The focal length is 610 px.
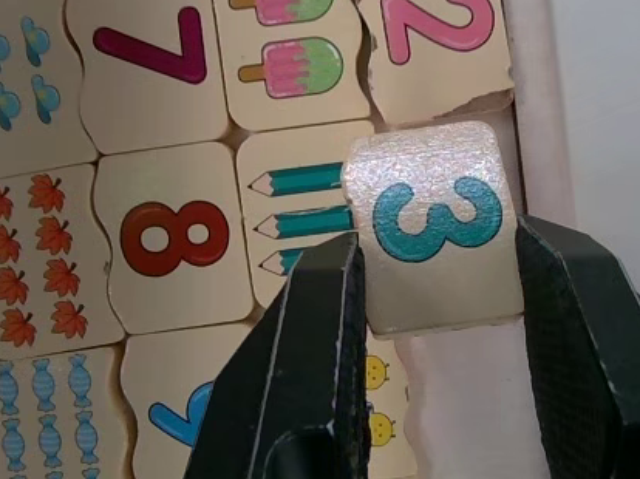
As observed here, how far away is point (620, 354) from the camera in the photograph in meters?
0.063

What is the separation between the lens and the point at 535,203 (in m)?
0.120

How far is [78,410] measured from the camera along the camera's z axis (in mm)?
129

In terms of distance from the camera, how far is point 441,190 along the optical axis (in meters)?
0.098

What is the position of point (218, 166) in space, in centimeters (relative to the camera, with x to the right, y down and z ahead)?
(-2.0, -1.5, 12.2)

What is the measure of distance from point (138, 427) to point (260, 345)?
6.8 cm

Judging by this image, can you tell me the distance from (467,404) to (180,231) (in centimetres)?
6.9

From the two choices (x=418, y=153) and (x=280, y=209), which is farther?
(x=280, y=209)

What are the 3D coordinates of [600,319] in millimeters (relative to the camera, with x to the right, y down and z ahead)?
(32, 9, 67)

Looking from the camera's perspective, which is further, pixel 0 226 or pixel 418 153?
pixel 0 226

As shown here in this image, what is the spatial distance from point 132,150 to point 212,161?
1.6 centimetres

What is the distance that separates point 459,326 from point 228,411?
1.67 inches

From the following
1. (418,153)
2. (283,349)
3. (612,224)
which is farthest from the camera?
(612,224)

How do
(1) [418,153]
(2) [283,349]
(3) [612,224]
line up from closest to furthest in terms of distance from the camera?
(2) [283,349]
(1) [418,153]
(3) [612,224]

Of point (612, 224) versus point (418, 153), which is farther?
point (612, 224)

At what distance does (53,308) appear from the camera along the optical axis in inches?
5.01

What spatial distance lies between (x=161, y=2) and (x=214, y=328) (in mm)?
65

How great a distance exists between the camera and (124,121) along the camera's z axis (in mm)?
122

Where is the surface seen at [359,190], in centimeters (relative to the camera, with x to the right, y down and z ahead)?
(0.7, -0.8, 10.1)

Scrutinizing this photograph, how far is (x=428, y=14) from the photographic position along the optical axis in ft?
0.381

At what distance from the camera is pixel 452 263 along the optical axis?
0.094m

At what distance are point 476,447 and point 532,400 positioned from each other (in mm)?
15

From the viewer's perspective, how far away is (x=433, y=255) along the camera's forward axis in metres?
0.095
